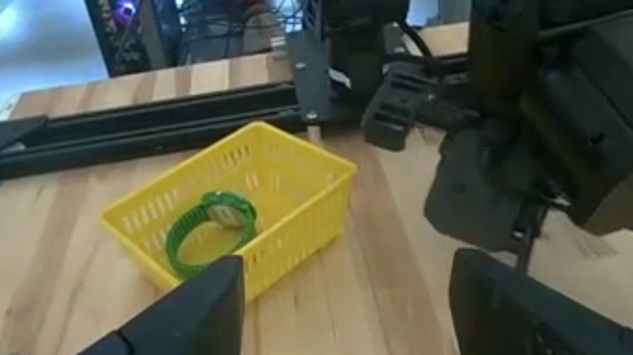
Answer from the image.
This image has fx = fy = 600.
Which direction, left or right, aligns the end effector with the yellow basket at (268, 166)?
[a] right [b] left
b
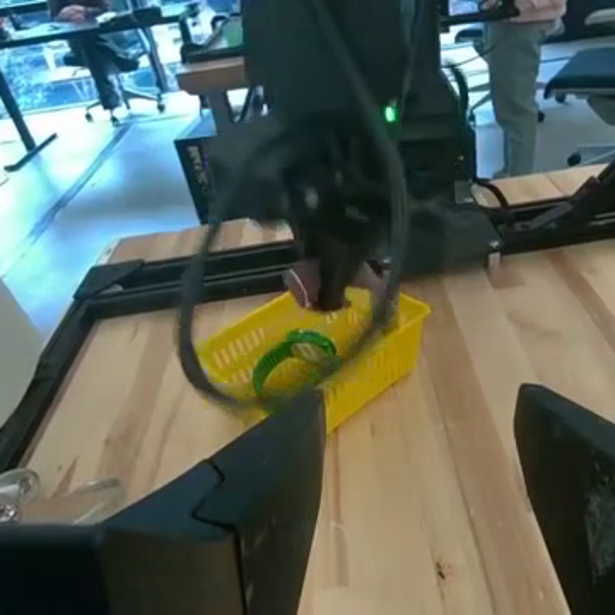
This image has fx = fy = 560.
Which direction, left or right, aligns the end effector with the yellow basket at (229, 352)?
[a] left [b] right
a
